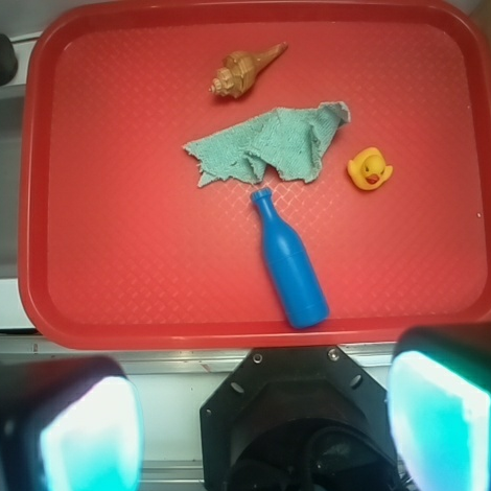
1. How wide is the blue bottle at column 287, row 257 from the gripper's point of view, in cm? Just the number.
3.1
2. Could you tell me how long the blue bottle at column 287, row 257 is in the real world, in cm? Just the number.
10.9
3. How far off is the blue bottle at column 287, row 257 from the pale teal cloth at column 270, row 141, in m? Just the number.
0.095
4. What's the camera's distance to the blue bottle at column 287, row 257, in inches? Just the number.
10.0
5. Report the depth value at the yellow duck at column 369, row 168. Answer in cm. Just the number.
26.2
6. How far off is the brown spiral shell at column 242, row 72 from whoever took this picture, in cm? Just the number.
26.5
